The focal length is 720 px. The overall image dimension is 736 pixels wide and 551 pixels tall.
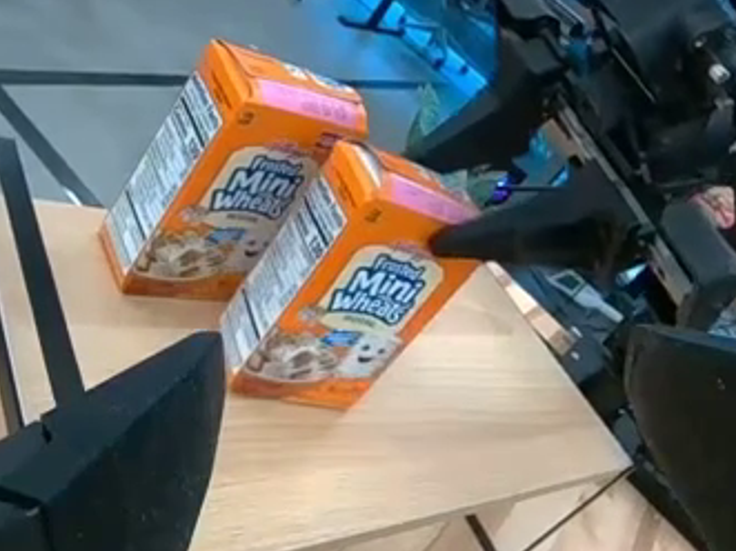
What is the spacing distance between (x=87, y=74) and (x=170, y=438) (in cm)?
265.0

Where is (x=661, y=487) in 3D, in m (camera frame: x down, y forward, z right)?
(0.229, 0.792, 0.316)

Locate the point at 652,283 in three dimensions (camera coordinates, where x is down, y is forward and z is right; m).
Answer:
(0.003, 0.297, 0.116)

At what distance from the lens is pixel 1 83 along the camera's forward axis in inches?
84.17

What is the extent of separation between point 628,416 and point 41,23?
2.475m

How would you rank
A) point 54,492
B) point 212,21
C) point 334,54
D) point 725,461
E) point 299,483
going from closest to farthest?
point 54,492 → point 725,461 → point 299,483 → point 212,21 → point 334,54

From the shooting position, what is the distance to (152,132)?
7.962ft

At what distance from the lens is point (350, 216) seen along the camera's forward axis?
284mm

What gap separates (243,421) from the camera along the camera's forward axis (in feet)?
1.079

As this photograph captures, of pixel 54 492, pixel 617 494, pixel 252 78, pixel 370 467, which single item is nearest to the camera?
pixel 54 492

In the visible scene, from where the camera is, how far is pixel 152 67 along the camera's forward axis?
2760 mm

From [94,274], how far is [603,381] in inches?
24.22

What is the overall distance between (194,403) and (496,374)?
415mm

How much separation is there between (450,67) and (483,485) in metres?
4.208

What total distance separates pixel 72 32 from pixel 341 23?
2.176 meters

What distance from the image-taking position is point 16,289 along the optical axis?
0.303 m

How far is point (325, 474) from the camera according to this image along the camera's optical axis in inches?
13.20

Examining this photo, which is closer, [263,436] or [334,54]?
[263,436]

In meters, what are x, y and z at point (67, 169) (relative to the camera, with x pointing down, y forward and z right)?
(-0.302, 2.029, -0.859)

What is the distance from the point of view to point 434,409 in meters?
0.420

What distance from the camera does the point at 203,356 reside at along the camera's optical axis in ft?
0.320

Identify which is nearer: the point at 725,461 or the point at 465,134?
the point at 725,461

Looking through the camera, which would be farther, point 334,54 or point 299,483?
point 334,54
